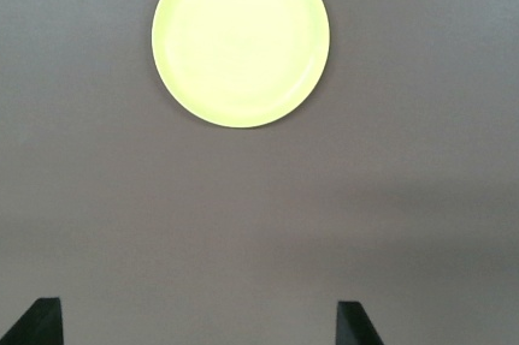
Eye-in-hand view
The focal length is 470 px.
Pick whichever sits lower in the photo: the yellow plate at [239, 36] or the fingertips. the fingertips
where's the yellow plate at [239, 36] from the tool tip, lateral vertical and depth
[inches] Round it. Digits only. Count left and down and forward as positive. [-1, -5, 14]
